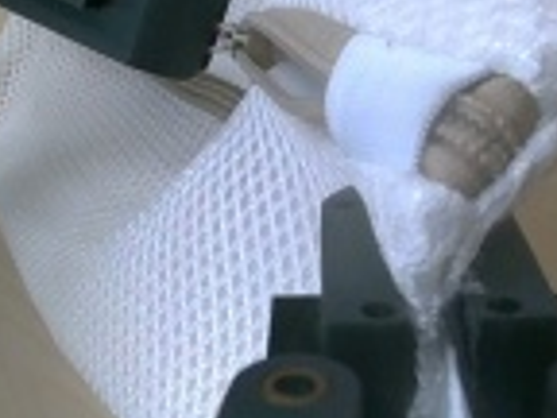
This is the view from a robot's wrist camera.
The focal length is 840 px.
Prompt: How do pixel (408, 137) and pixel (110, 245) compare, which is closer to the camera?
A. pixel (110, 245)
B. pixel (408, 137)
Response: B.

Prompt: Estimate depth: pixel (75, 361).
A. 49.1 cm
B. 23.7 cm
Response: B.

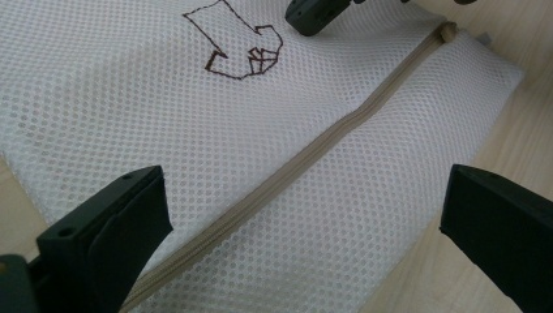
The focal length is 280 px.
Prompt: How do pixel (464, 137) and pixel (369, 179) compare, which is closer to the camera?
A. pixel (464, 137)
B. pixel (369, 179)
Response: B.

Prompt: Estimate depth: pixel (64, 54).
A. 16.9 cm
B. 28.1 cm
Response: A.

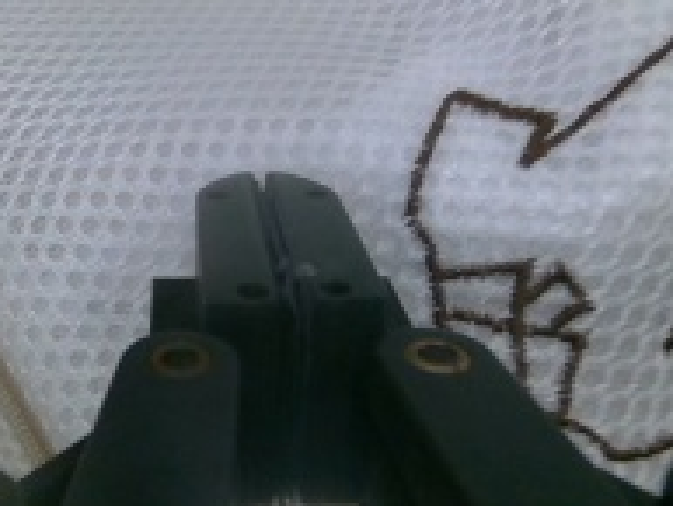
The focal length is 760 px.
Prompt: How do pixel (632, 263) and pixel (416, 29) compare, which is closer to the camera?
A. pixel (632, 263)
B. pixel (416, 29)
Response: A.

Prompt: Estimate depth: pixel (339, 490).
A. 8.4 cm
B. 4.6 cm
Response: A.

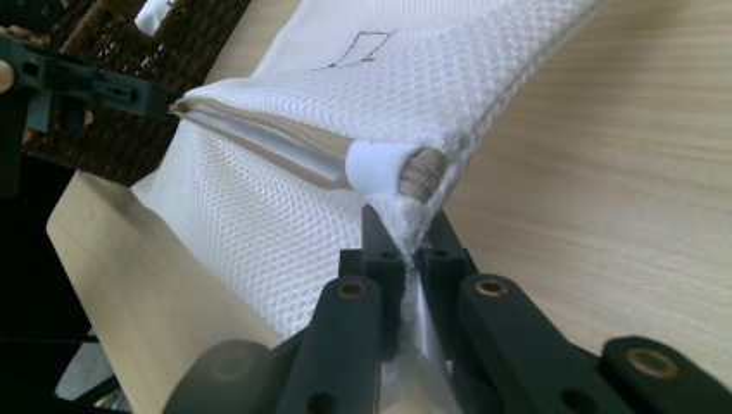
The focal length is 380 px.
Prompt: How do pixel (712, 71) and pixel (555, 66) compare, which is closer to the camera?
A. pixel (555, 66)
B. pixel (712, 71)
Response: B.

Prompt: Estimate depth: pixel (705, 92).
A. 59.4 cm
B. 14.1 cm
C. 6.9 cm
D. 29.0 cm
Response: B.

